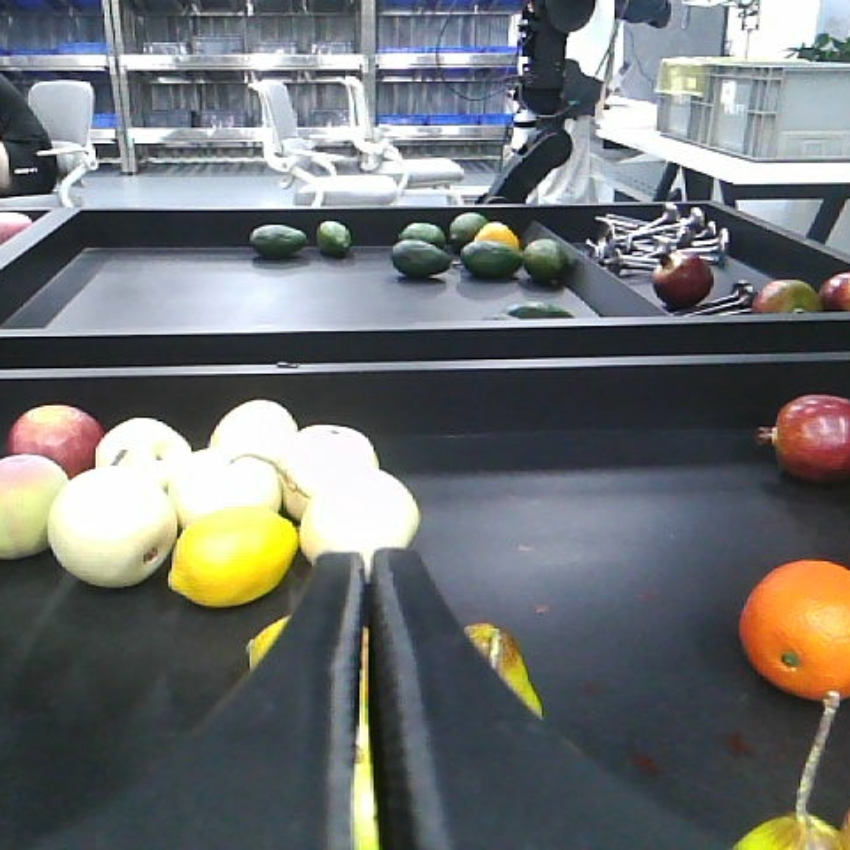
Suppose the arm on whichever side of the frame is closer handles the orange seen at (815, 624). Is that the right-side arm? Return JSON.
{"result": "yes"}
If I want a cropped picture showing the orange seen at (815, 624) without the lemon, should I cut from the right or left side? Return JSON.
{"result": "left"}
